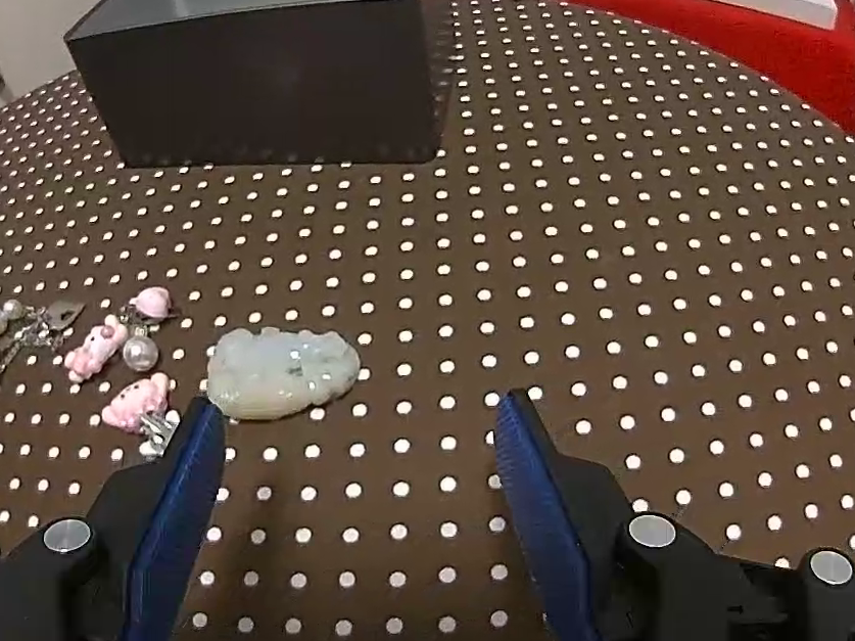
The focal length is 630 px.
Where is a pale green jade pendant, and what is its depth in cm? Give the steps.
Pixel: (282, 374)
Opposite edges: (206, 374), (359, 374)
Size in pixels = 359 - 206 = 153 px
Physical size ≈ 4.3 cm
Depth = focal length · physical size / size in pixels = 630 · 4.3 / 153 = 17.7 cm
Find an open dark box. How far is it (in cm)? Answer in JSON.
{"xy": [271, 102], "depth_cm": 22.8}
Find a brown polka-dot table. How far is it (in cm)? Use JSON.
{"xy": [568, 244], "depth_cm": 19.5}
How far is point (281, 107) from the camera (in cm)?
22.9
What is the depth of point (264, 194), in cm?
23.9
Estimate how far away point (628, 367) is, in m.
0.161
